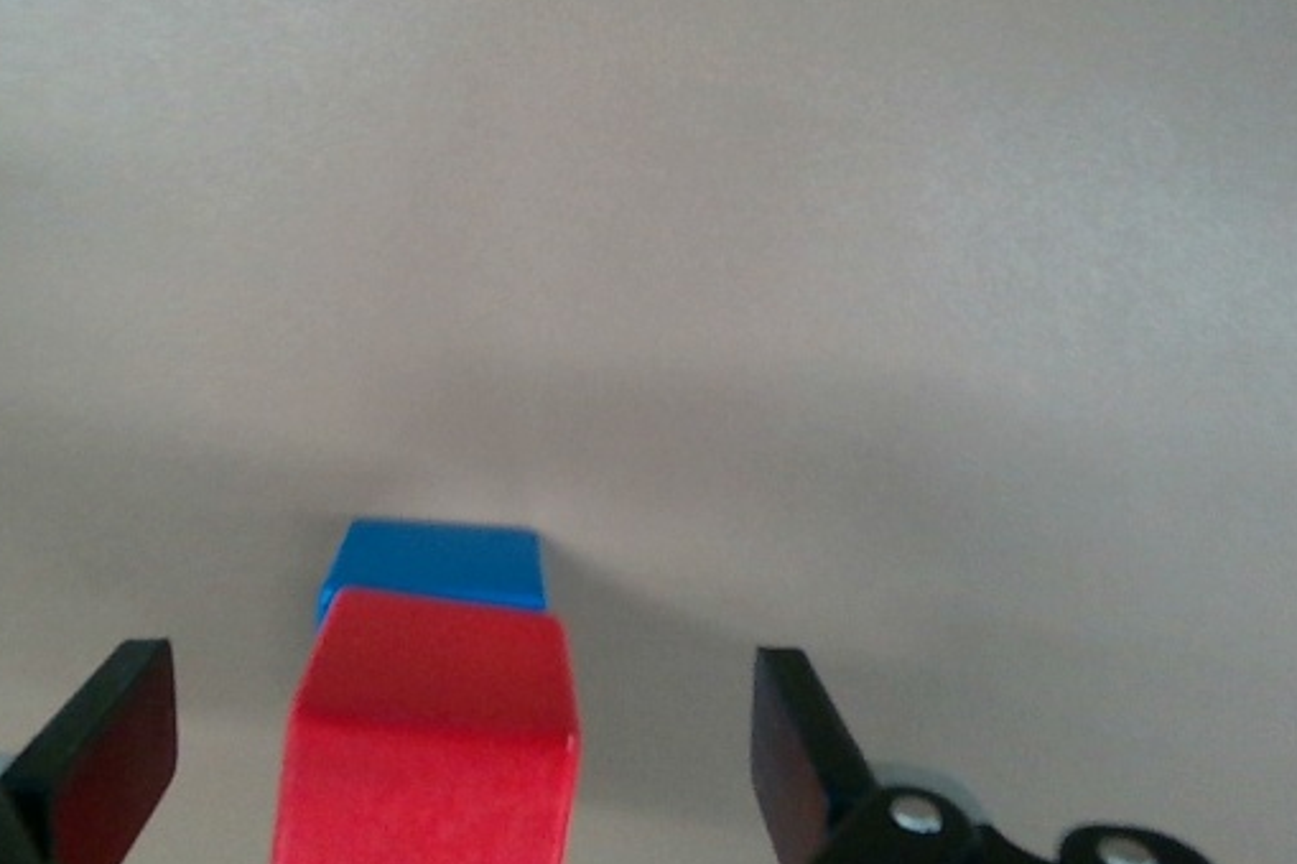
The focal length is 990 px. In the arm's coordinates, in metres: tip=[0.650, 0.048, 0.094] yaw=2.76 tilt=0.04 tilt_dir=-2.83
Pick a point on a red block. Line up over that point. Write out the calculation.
Red block: pixel (434, 722)
Going straight down, the gripper lands at: (483, 508)
Error right in the picture ≈ -0.006 m
Error up in the picture ≈ -0.008 m
Picture right, in the arm's axes = (cos(yaw), sin(yaw)) = (cos(2.76), sin(2.76)) = (-0.928, 0.372)
Picture up, in the arm's axes = (-sin(yaw), cos(yaw)) = (-0.372, -0.928)
Move = error right × picture right + error up × picture up = -0.006 × (-0.928, 0.372) + (-0.008) × (-0.372, -0.928) = (0.009, 0.005) m
Target = tip + move = (0.650, 0.048) + (0.009, 0.005) = (0.659, 0.053) m
Distance to move = √(0.009² + 0.005²) = 0.010 m
Lined up already (within 0.02 m)? 0.010 < 0.02, so yes
